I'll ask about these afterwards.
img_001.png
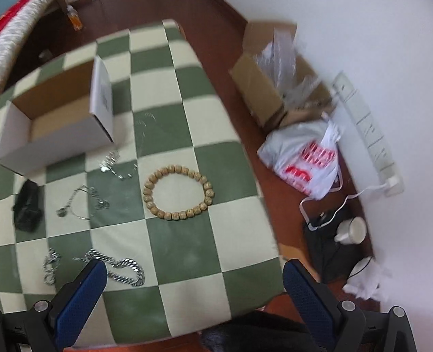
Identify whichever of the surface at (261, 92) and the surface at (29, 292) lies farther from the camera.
surface at (261, 92)
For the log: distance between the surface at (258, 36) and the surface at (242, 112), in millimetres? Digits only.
331
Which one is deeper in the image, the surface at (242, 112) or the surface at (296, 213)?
surface at (242, 112)
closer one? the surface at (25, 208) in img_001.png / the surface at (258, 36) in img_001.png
surface at (25, 208) in img_001.png
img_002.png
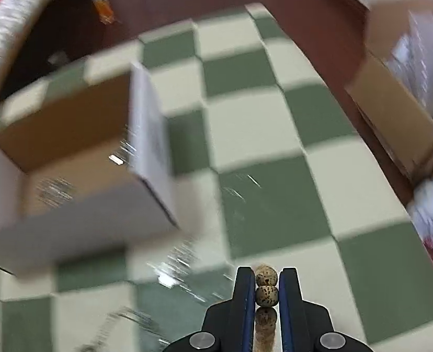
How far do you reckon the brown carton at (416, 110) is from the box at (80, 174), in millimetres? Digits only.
606
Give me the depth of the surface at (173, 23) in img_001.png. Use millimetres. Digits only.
374
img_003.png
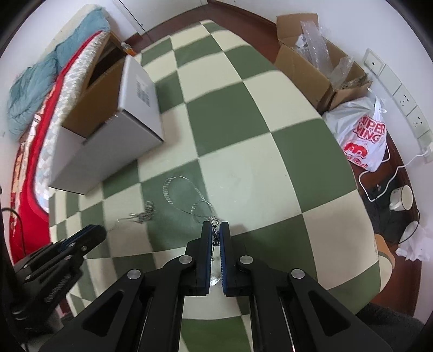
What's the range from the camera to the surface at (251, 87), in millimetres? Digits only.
163
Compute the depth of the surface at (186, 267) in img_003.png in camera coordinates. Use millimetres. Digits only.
69
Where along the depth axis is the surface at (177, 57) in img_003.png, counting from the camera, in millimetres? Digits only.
215
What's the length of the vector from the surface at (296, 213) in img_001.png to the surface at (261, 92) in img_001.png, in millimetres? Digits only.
439
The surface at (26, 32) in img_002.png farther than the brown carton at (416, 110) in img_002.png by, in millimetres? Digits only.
310
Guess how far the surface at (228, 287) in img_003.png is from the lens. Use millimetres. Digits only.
61
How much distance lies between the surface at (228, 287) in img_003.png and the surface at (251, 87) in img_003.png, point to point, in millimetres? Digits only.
188
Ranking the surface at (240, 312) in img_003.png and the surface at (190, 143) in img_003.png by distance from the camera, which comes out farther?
surface at (190, 143) in img_003.png
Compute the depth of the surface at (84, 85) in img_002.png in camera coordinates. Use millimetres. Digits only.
253
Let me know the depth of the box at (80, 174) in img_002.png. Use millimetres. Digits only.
290
